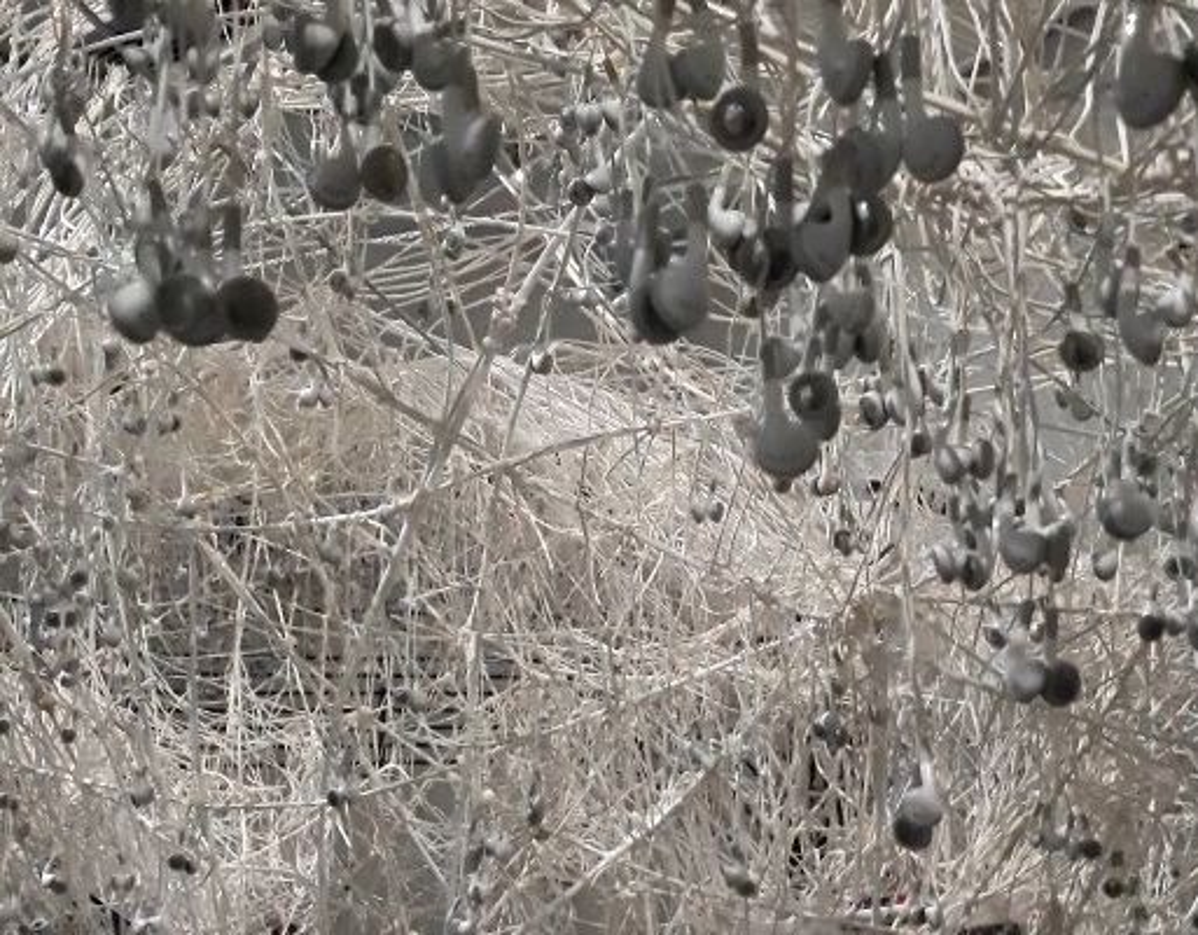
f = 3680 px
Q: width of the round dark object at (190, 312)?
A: about 1.5cm
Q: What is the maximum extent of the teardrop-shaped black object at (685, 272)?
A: about 3.6cm
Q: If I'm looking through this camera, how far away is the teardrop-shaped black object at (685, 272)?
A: about 89.5cm
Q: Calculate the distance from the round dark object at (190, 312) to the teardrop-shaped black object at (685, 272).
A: about 12.0cm
